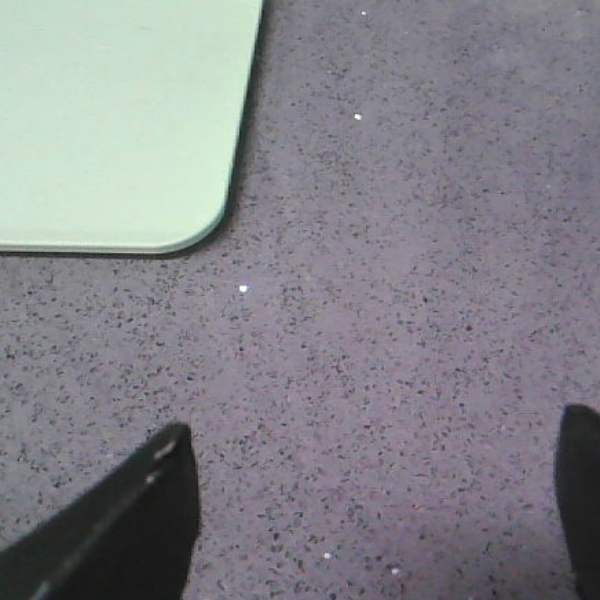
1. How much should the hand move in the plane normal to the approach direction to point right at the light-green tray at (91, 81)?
18.6 centimeters left, then 3.6 centimeters up
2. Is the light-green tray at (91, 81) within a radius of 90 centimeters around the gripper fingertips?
Yes
